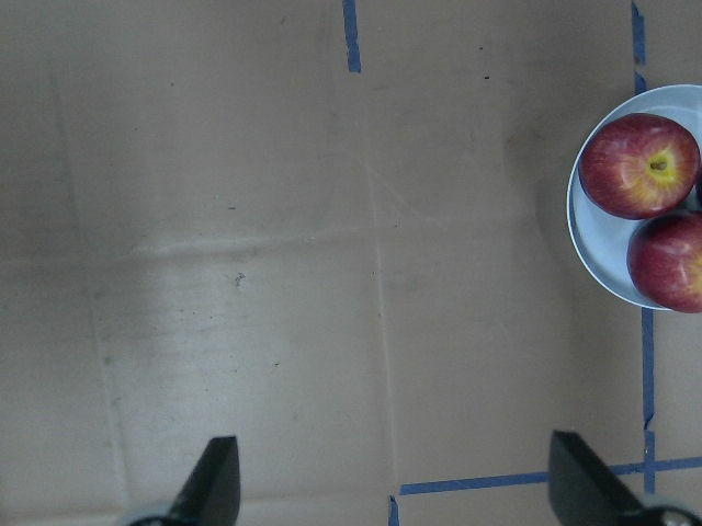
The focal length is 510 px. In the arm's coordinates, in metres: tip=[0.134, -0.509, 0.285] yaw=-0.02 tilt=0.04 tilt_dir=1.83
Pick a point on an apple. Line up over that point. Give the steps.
Apple: at (640, 163)
Spot straight below the gripper: (372, 311)
Error right in the image ≈ 0.190 m
Error up in the image ≈ 0.114 m
Image right, in the arm's axes = (cos(yaw), sin(yaw)) = (cos(-0.02), sin(-0.02)) = (1.000, -0.020)
Image up, in the arm's axes = (-sin(yaw), cos(yaw)) = (0.020, 1.000)
Move = error right × image right + error up × image up = 0.190 × (1.000, -0.020) + 0.114 × (0.020, 1.000) = (0.192, 0.110) m
New position = tip + move = (0.134, -0.509) + (0.192, 0.110) = (0.326, -0.399) m
Distance to move = √(0.192² + 0.110²) = 0.221 m
Lined up already (within 0.02 m)? 0.221 ≥ 0.02, so no
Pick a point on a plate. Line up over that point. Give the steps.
Plate: at (600, 236)
Spot straight below the gripper: (372, 311)
Error right in the image ≈ 0.192 m
Error up in the image ≈ 0.062 m
Image right, in the arm's axes = (cos(yaw), sin(yaw)) = (cos(-0.02), sin(-0.02)) = (1.000, -0.020)
Image up, in the arm's axes = (-sin(yaw), cos(yaw)) = (0.020, 1.000)
Move = error right × image right + error up × image up = 0.192 × (1.000, -0.020) + 0.062 × (0.020, 1.000) = (0.193, 0.058) m
New position = tip + move = (0.134, -0.509) + (0.193, 0.058) = (0.327, -0.451) m
Distance to move = √(0.193² + 0.058²) = 0.202 m
Lined up already (within 0.02 m)? 0.202 ≥ 0.02, so no
